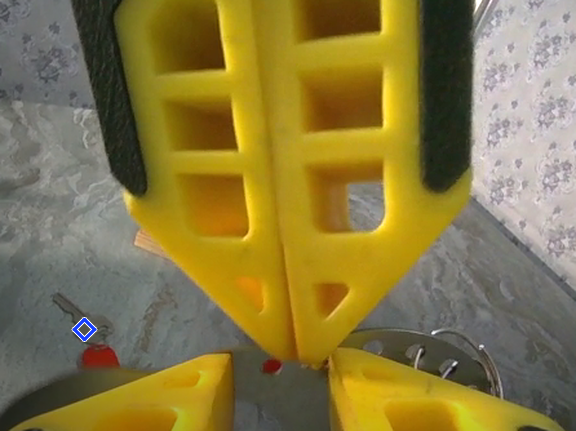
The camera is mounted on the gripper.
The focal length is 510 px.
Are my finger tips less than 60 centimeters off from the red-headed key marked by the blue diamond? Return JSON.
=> {"answer": true}
